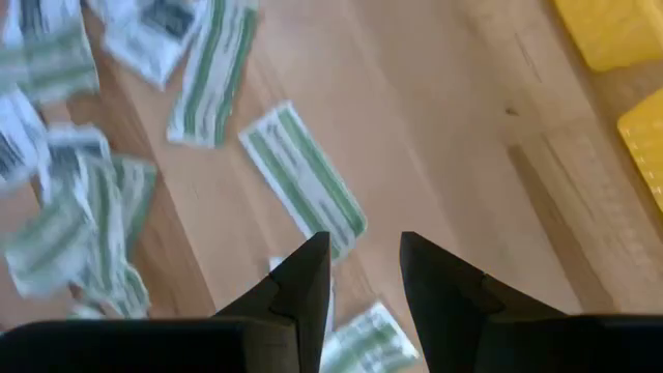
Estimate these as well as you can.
> Turning the photo upside down by flipping it top to bottom, on which side would the yellow bin near 615,26 appear, left or right?
right
> Reading the image line by line, starting at the top like a page of text, which of the green-white strip packet near 307,184 or the long green-white strip near 369,346 comes earlier?
the green-white strip packet
> Which is nearer to bumping into the bottom border of the picture: the long green-white strip near 369,346 or the green-striped strip near 318,165?
the long green-white strip
